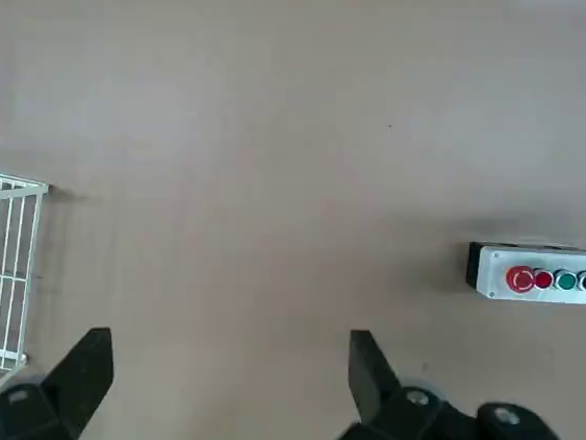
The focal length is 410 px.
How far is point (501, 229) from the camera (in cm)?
63.3
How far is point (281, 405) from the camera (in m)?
0.68
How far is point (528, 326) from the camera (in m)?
0.65
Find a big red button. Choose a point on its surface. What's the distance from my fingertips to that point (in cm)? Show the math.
Where the fingertips would meet: pixel (233, 336), depth ≈ 15.6 cm
Big red button: pixel (519, 277), depth ≈ 55.5 cm
Ahead = object depth − fingertip depth = 55.5 − 15.6 = 39.9 cm
Right of the fingertips ≈ 37.6 cm
Down from the fingertips ≈ 5.1 cm
Straight-line distance = √(ahead² + right² + down²) = √(39.9² + 37.6² + 5.1²) = 55.1 cm
